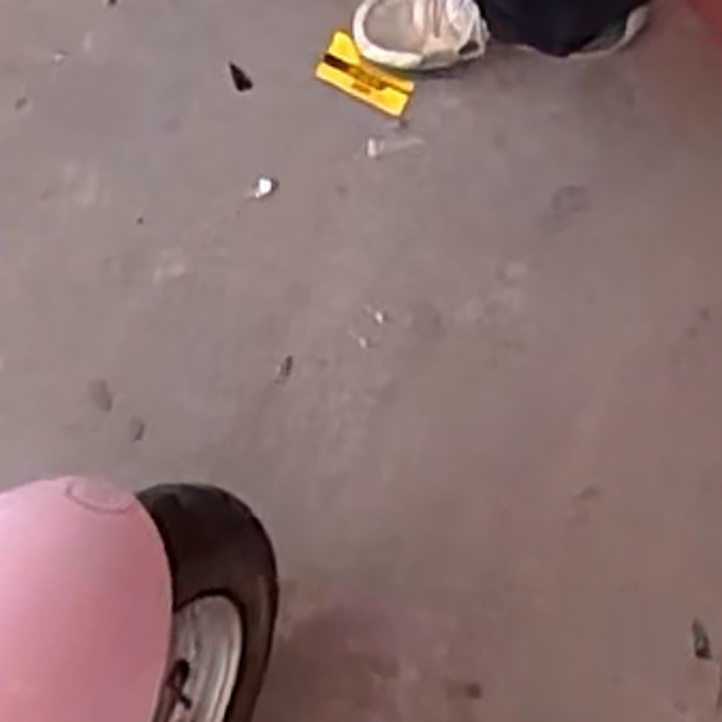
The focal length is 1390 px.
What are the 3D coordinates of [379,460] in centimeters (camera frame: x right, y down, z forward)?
(1.6, 8.5, 121.3)

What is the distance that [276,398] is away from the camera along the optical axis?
1.220m

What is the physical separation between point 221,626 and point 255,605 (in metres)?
0.033

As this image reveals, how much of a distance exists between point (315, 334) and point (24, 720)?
48.7 cm

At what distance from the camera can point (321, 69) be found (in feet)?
3.990

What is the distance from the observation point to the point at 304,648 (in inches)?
47.50

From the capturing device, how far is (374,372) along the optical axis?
1.213 m

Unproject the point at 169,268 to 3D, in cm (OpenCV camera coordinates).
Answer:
(-17.0, -8.3, 124.0)

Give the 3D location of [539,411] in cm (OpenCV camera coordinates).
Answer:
(15.4, 4.3, 120.1)

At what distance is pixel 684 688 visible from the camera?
116.9 centimetres

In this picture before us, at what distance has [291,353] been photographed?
4.011ft

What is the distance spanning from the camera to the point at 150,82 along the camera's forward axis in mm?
1241

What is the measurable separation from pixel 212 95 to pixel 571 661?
582 mm

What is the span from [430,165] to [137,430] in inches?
13.56

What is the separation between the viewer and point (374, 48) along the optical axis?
120.1 centimetres

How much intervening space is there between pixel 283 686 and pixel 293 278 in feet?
1.132

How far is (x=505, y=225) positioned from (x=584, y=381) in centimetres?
15.2

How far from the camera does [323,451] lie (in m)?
1.214
